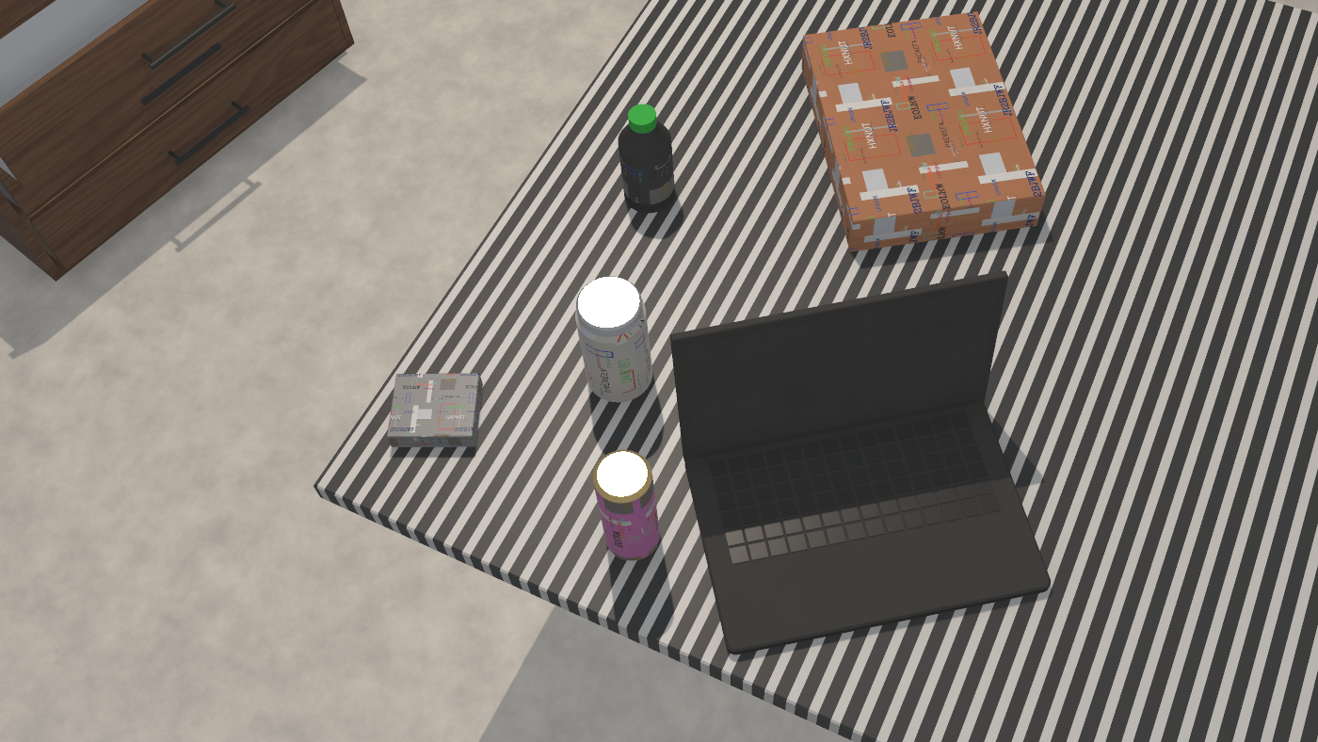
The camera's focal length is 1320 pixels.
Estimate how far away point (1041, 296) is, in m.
1.408
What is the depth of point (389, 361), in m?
2.139
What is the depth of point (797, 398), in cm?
126.8
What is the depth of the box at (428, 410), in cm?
136.5
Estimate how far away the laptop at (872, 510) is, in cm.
122.2
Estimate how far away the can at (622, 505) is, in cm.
118.3
